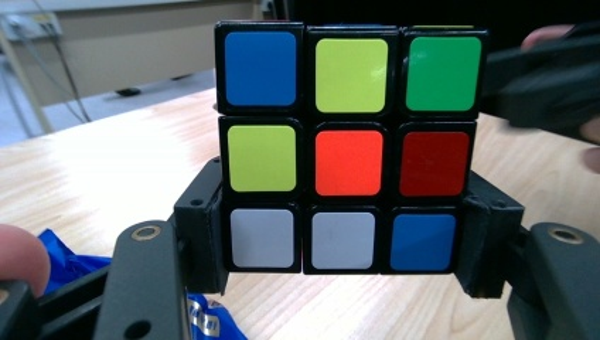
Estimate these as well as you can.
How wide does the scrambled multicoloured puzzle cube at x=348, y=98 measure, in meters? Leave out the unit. 0.059
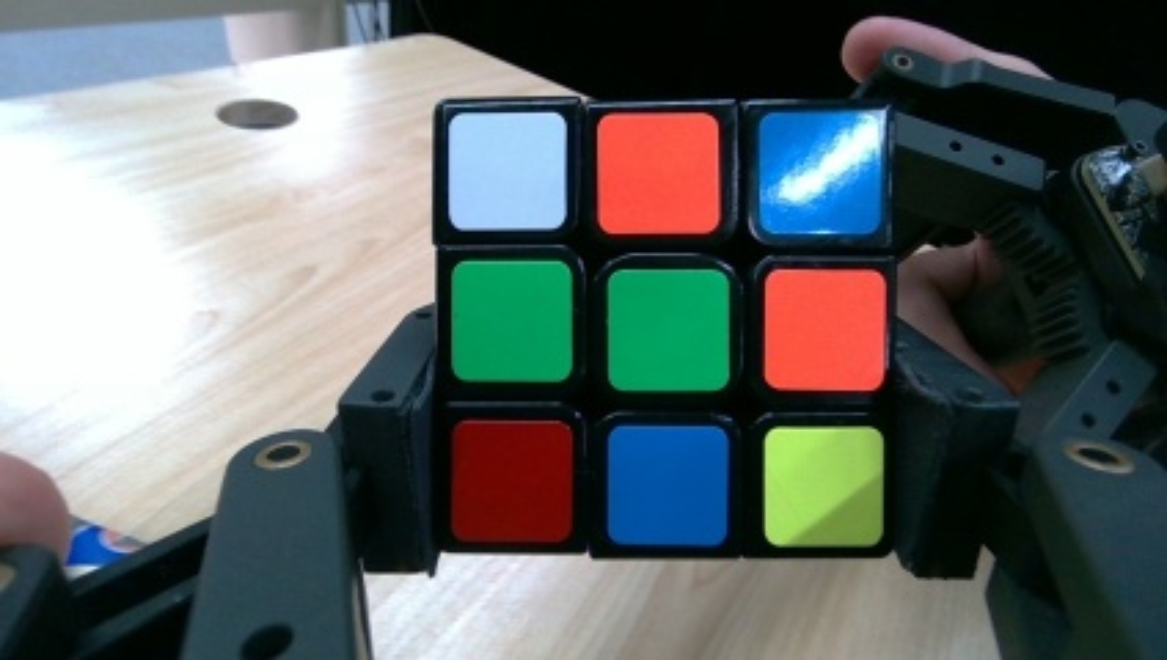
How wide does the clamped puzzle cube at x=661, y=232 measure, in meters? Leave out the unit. 0.058
